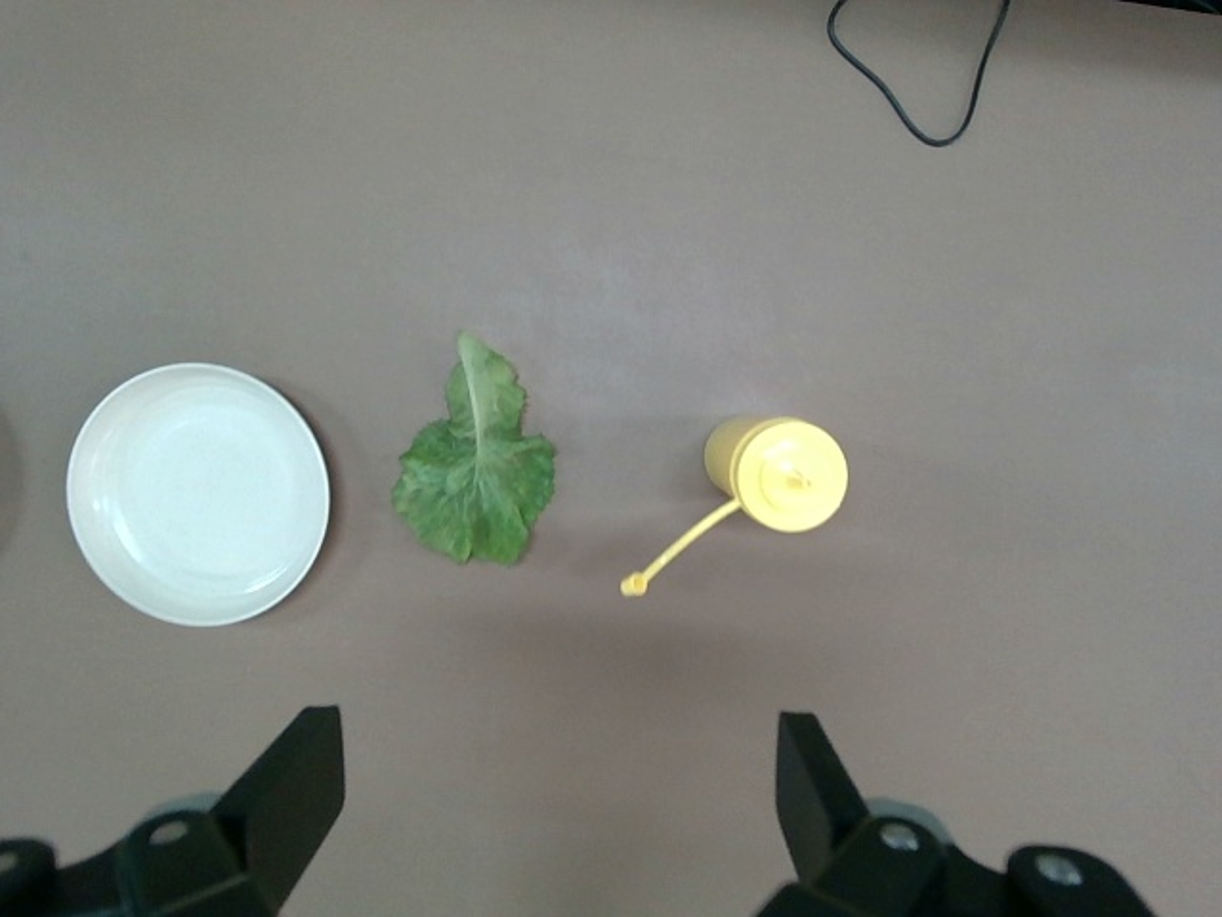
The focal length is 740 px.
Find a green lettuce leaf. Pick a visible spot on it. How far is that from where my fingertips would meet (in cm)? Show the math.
Where the fingertips would meet: pixel (567, 730), depth ≈ 16.4 cm
Green lettuce leaf: pixel (474, 476), depth ≈ 55.5 cm
Forward = object depth − fingertip depth = 55.5 − 16.4 = 39.1 cm
Right of the fingertips ≈ -9.5 cm
Down from the fingertips ≈ -4.9 cm
Total distance = √(forward² + right² + down²) = √(39.1² + (-9.5)² + (-4.9)²) = 40.5 cm
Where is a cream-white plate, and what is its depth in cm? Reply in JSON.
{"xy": [197, 493], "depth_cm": 56.9}
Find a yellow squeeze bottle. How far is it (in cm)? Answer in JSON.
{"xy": [778, 476], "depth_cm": 40.3}
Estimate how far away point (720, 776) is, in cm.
59.1
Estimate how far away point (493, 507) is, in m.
0.557
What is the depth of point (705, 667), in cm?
58.4
